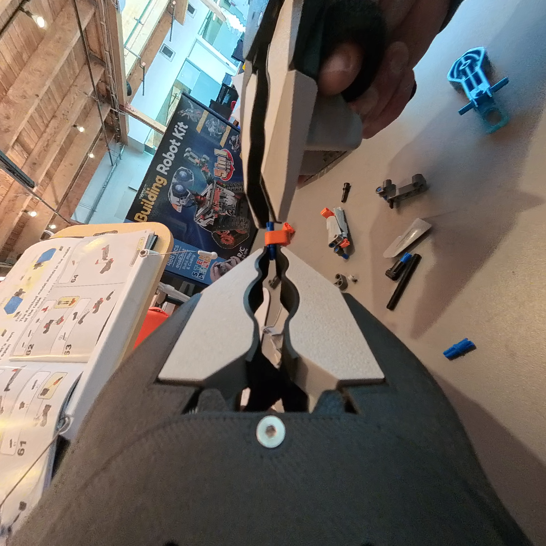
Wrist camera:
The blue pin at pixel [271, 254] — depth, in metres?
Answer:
around 0.135 m
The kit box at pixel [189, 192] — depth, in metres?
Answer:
around 0.426 m
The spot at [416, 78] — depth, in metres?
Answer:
around 0.253 m
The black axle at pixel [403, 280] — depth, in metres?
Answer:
around 0.175 m
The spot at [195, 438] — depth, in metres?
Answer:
around 0.048 m
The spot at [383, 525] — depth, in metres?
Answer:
around 0.038 m
